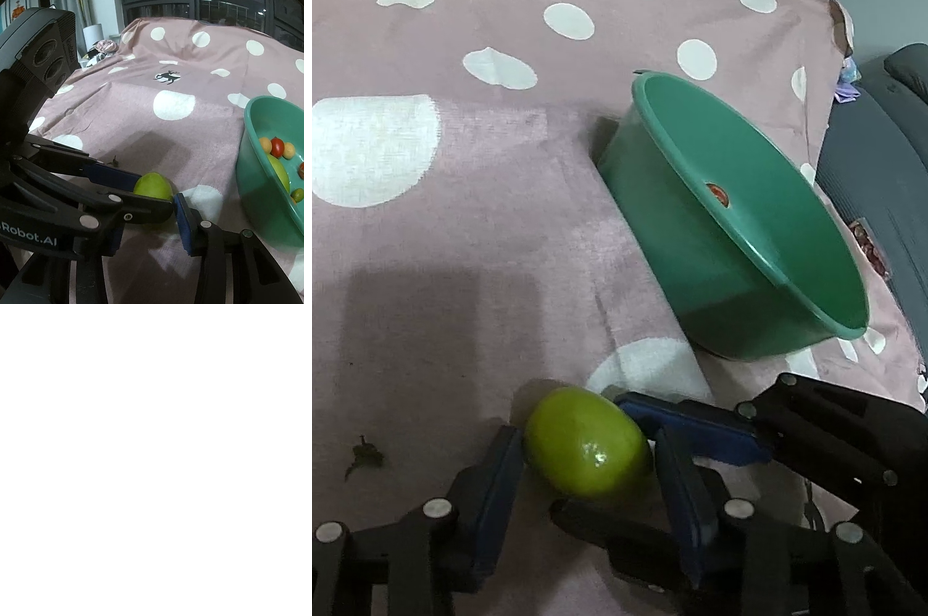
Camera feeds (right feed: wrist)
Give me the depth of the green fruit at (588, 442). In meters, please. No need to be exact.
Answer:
0.10 meters.
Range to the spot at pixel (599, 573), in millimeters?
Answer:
107 millimeters.
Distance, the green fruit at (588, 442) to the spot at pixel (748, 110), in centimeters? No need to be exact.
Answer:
58 centimeters.
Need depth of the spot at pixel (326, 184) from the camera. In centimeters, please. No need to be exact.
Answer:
12 centimeters.
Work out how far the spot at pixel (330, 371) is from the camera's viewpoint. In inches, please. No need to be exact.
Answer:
4 inches.
